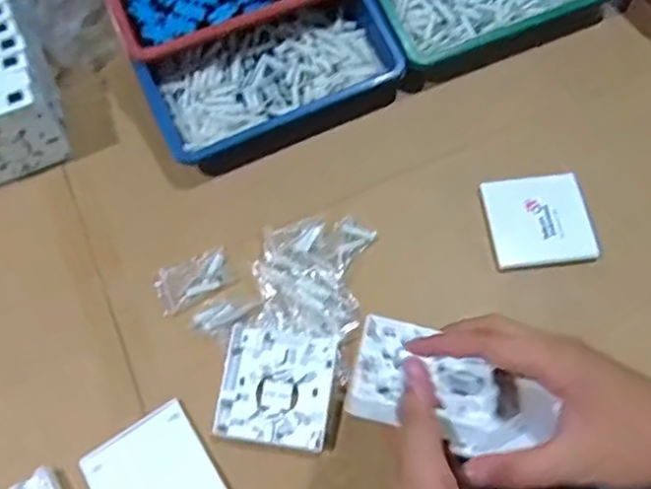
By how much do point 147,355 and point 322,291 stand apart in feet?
0.514

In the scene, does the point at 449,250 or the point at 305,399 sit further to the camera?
the point at 449,250

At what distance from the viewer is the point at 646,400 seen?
1.150ft

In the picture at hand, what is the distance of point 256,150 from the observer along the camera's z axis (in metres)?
0.606

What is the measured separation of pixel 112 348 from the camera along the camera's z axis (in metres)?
0.530

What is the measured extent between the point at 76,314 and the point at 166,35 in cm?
27.0

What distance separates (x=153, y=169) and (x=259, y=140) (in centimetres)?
10.6

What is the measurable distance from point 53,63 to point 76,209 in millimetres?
172

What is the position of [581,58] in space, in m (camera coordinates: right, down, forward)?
(0.273, -0.198, 0.665)

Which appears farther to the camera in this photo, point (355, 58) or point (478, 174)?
point (478, 174)

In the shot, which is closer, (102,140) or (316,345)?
(316,345)

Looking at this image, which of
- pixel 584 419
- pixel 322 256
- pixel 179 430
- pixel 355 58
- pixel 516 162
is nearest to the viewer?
pixel 584 419

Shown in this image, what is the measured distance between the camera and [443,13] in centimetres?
62.7

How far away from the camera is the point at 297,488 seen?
46.6cm

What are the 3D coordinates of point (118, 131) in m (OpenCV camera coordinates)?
(-0.204, -0.111, 0.615)

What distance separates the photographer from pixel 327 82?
0.604m

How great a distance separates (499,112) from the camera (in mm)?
718

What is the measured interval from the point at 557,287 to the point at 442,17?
0.323 metres

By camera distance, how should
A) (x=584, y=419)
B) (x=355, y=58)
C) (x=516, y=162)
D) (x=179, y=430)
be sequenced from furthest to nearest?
1. (x=516, y=162)
2. (x=355, y=58)
3. (x=179, y=430)
4. (x=584, y=419)

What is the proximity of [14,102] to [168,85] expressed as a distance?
13.7cm

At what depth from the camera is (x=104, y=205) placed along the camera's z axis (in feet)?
1.910

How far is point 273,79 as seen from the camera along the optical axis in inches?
24.06

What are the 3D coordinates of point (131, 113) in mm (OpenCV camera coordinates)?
(-193, -130, 621)
